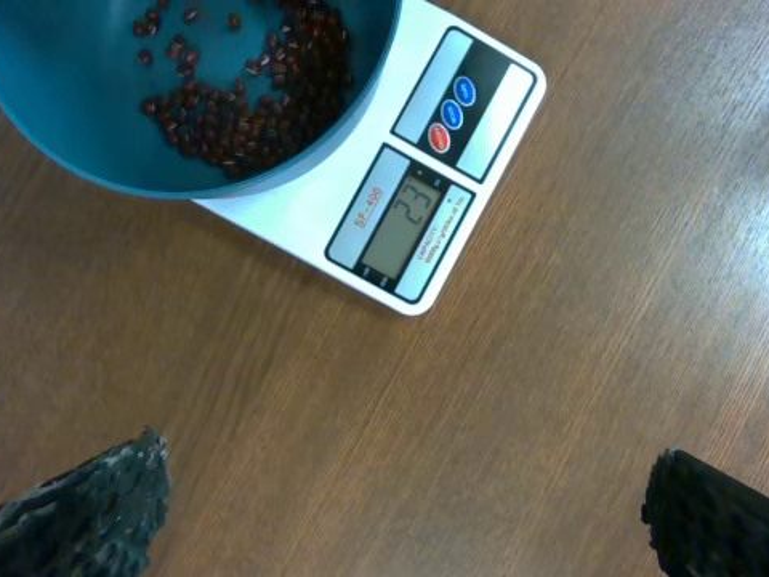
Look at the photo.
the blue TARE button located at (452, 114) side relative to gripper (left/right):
right
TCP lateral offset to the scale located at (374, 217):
left 2.2 centimetres
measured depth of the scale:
27.2 centimetres
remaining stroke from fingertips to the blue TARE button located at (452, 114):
21.8 centimetres
